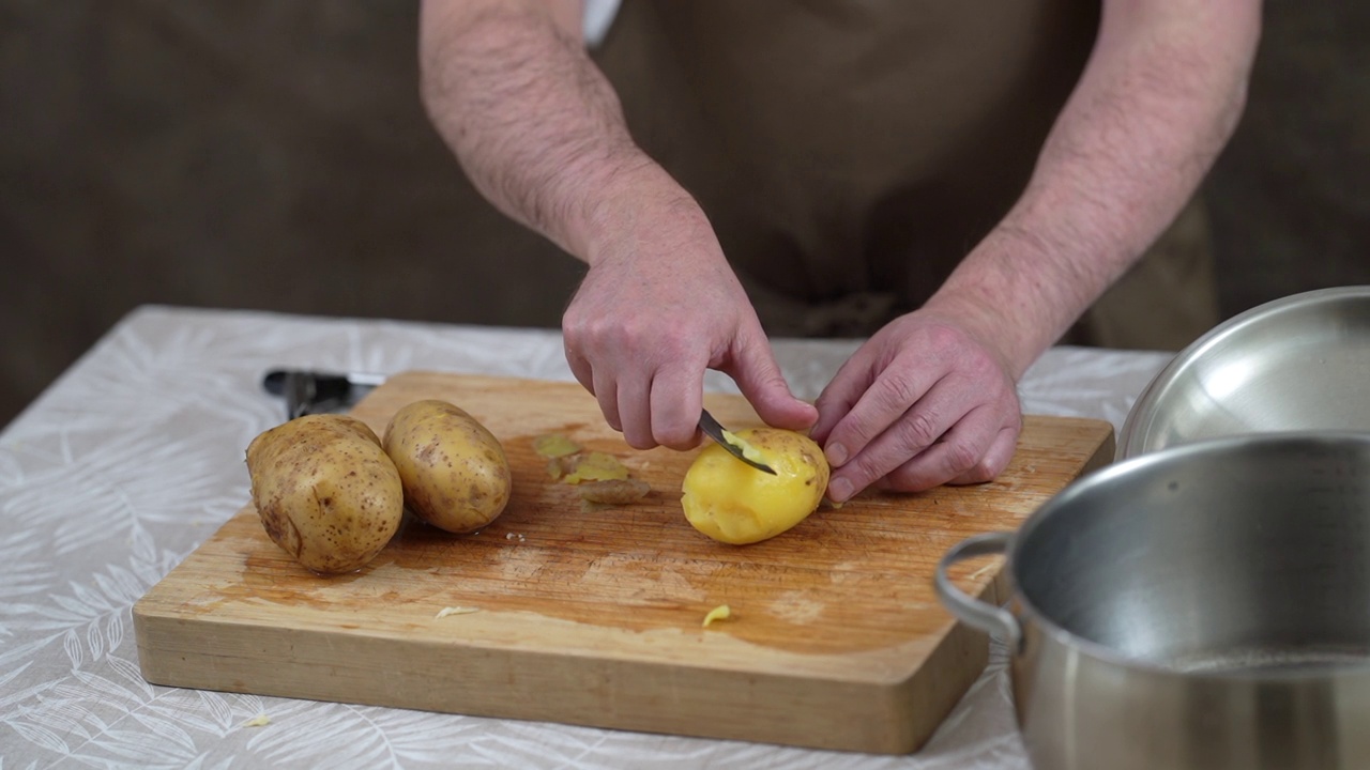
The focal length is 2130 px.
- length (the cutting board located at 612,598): 44.0 centimeters.
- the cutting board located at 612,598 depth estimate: 107.8 centimeters.
